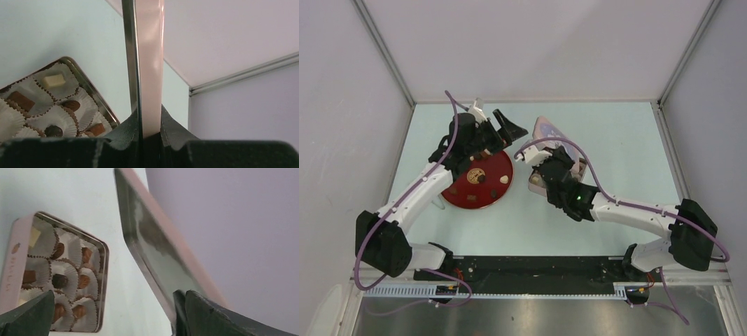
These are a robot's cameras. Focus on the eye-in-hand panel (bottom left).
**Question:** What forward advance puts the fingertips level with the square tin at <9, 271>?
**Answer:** Still 125 mm.

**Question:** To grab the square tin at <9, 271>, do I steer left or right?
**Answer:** From what I can see, left.

